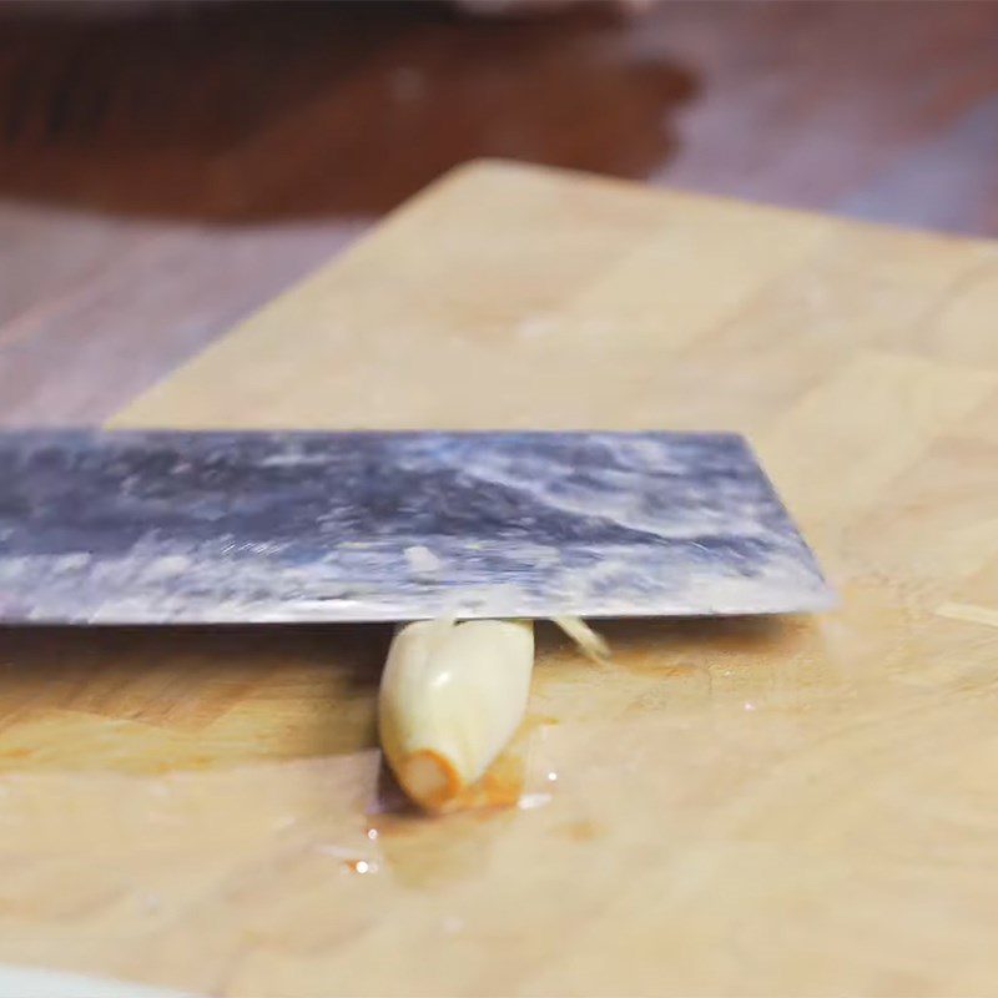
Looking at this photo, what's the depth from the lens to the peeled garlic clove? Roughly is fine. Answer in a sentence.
The camera is separated from the peeled garlic clove by 11 inches.
